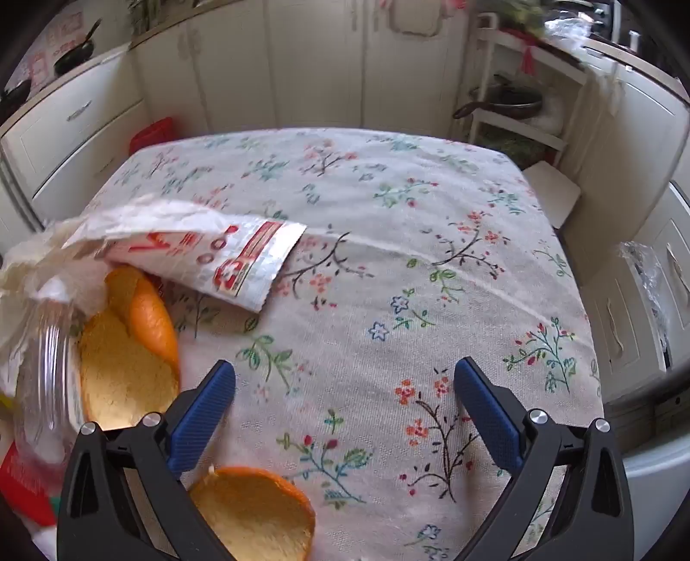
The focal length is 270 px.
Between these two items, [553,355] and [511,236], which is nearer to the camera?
[553,355]

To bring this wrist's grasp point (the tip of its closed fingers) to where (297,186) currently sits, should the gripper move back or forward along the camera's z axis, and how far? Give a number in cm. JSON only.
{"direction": "forward", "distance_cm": 4.4}

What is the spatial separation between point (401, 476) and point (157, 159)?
351mm

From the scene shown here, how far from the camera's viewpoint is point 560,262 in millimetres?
133

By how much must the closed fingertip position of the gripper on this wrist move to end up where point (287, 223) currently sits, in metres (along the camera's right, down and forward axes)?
(-0.034, -0.074, 0.016)

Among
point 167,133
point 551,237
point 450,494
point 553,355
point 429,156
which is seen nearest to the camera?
point 450,494

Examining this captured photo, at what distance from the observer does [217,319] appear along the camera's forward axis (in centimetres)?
11.9

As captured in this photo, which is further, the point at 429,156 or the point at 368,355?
the point at 429,156

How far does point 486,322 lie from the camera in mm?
115

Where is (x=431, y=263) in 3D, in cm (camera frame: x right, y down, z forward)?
(4.6, -1.3, 13.5)

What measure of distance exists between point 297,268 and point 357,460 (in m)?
0.095

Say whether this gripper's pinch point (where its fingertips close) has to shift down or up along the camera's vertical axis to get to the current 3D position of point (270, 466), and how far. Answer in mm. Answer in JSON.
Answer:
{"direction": "down", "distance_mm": 33}

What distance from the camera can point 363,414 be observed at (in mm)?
96

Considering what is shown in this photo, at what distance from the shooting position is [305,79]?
82.2cm

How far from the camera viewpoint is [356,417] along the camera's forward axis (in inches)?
3.77

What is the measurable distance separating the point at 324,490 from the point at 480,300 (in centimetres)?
11.3

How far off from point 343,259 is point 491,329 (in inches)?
3.27

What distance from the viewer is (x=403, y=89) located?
0.794m

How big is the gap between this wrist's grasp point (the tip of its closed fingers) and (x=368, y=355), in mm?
23

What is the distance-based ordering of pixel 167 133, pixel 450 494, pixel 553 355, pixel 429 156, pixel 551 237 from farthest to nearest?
pixel 167 133
pixel 429 156
pixel 551 237
pixel 553 355
pixel 450 494

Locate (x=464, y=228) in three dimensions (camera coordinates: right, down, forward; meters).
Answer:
(0.074, -0.037, 0.149)

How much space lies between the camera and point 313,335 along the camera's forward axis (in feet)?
0.380

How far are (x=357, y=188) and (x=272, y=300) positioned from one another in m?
0.096

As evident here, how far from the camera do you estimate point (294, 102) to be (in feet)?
3.032

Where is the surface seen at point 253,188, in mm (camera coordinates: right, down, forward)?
(-66, -73, 175)

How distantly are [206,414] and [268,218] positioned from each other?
11.9cm
